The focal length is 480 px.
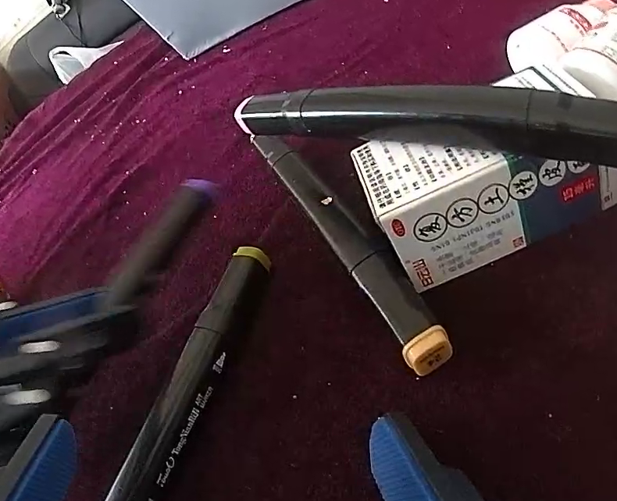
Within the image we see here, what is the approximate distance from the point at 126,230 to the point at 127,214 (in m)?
0.013

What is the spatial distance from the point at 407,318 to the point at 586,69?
0.093 meters

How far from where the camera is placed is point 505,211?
0.125 m

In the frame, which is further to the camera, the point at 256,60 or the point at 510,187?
the point at 256,60

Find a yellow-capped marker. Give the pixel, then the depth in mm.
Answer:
(167, 435), 138 mm

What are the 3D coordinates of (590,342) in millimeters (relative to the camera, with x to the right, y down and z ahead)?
(74, 21, 108)

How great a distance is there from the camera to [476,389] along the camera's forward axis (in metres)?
0.116

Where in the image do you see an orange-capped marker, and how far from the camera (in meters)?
[354, 255], 0.147 meters

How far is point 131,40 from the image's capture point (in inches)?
22.35

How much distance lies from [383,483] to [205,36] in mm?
365

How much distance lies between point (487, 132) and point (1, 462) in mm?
146

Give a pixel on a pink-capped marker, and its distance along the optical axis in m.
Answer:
(464, 119), 0.114 m

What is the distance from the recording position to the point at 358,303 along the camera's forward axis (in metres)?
0.152

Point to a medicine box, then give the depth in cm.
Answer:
[472,212], 12.4 cm

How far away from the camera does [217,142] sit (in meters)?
0.266

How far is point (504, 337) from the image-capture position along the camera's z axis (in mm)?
121

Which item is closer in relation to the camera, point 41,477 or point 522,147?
point 41,477

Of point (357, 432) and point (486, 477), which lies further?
point (357, 432)

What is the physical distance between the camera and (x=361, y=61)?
246 mm

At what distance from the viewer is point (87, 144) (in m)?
0.393

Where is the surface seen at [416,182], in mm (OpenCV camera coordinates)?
(29, -18, 124)
